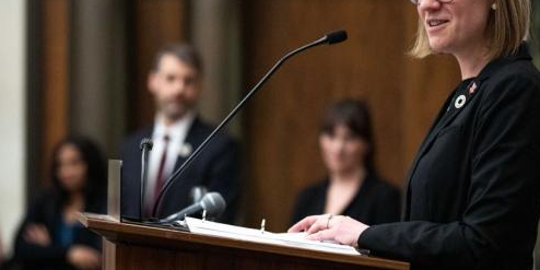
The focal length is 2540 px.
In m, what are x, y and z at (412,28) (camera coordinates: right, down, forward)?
(0.80, -0.60, 14.29)

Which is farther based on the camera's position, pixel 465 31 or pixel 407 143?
pixel 407 143

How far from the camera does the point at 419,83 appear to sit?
1428 centimetres

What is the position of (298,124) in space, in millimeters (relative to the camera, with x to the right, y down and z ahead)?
(163, -61, 14282)

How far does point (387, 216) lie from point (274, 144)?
4332 mm

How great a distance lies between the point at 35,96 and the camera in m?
14.1

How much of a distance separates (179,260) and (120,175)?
0.29 m

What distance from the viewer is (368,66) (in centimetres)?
1432

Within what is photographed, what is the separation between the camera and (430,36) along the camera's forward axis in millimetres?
5289

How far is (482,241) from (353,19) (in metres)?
9.62

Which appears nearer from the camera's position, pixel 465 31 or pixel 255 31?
pixel 465 31

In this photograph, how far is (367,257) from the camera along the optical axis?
15.3 ft

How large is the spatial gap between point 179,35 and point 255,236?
363 inches

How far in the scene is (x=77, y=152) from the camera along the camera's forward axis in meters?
12.2

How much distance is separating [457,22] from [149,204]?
571 centimetres

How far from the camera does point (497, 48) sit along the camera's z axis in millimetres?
5203

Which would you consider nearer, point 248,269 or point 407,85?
point 248,269

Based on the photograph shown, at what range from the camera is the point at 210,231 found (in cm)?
479

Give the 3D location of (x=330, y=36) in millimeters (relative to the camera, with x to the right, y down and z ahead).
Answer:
(132, -214, 5522)

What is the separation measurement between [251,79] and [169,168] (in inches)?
136

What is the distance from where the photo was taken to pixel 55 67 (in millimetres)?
14245
